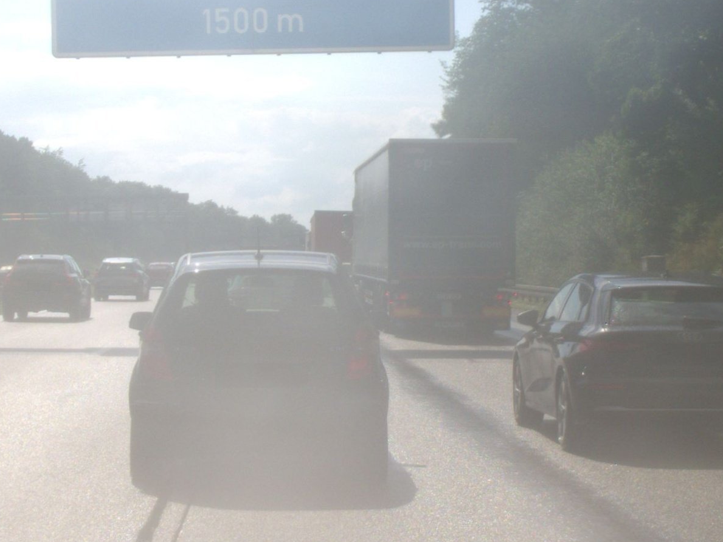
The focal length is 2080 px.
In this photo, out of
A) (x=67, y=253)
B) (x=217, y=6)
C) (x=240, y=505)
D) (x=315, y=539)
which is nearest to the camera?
(x=315, y=539)

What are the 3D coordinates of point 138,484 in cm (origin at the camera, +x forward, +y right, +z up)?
(1418, -152, -145)

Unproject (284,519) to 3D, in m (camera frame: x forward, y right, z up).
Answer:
(12.20, -0.45, -1.45)

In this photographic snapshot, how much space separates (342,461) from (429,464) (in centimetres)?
194

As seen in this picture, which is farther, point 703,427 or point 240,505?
point 703,427

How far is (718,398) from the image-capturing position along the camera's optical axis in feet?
51.3

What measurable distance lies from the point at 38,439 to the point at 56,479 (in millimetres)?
3606

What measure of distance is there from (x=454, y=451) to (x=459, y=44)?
84.3 ft

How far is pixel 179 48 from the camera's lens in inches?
1629

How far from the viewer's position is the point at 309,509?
42.7ft

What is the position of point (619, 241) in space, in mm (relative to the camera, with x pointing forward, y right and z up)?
(73920, 9103, 1036)

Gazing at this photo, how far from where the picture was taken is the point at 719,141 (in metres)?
69.2

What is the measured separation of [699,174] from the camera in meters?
73.5

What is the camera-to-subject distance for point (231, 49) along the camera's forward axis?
41.4 meters

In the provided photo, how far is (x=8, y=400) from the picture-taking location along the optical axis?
21916mm

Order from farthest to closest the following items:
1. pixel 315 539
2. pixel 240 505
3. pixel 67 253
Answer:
1. pixel 67 253
2. pixel 240 505
3. pixel 315 539

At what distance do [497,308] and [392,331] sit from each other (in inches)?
1113

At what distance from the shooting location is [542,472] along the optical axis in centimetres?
1496

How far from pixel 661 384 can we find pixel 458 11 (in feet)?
86.4

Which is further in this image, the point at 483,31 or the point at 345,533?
the point at 483,31

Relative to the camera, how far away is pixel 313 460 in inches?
529

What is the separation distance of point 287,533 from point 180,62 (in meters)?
30.8

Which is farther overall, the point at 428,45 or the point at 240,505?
the point at 428,45
